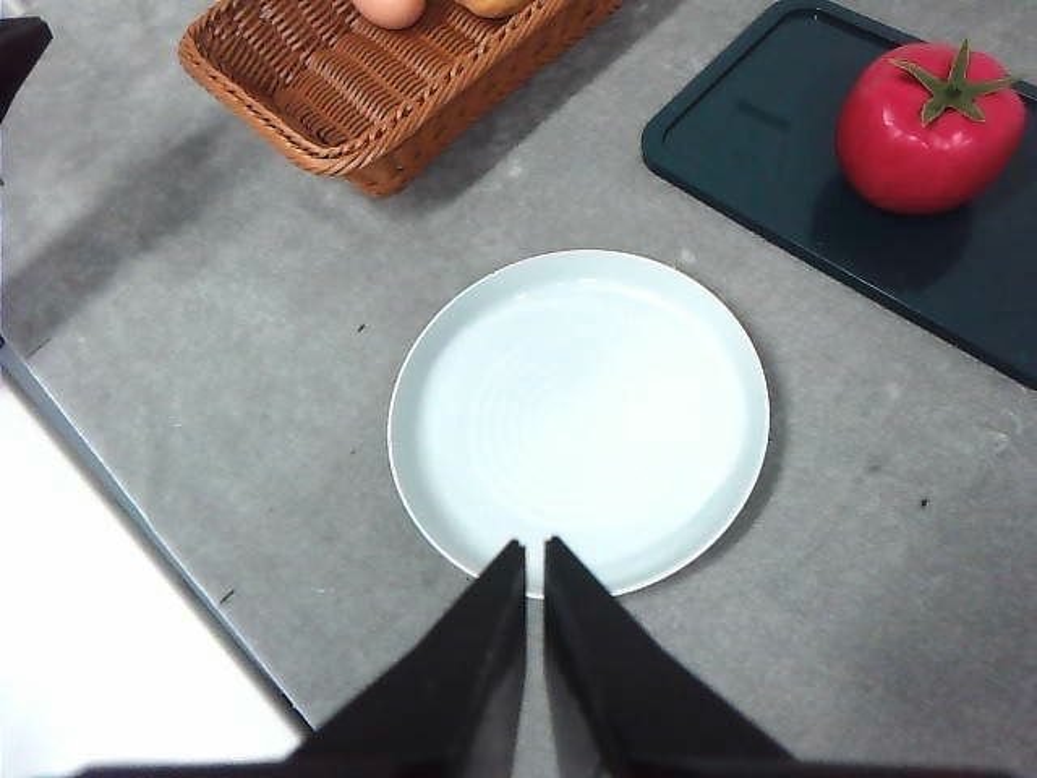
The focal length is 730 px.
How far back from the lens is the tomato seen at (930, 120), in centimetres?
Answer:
About 33 cm
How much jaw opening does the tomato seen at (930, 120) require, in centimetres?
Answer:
About 8 cm
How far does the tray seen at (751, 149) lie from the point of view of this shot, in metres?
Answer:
About 0.42 m
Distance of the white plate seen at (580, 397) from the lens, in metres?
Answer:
About 0.37 m
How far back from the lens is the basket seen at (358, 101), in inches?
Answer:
About 19 in
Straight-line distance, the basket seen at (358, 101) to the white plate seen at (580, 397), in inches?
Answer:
About 11 in
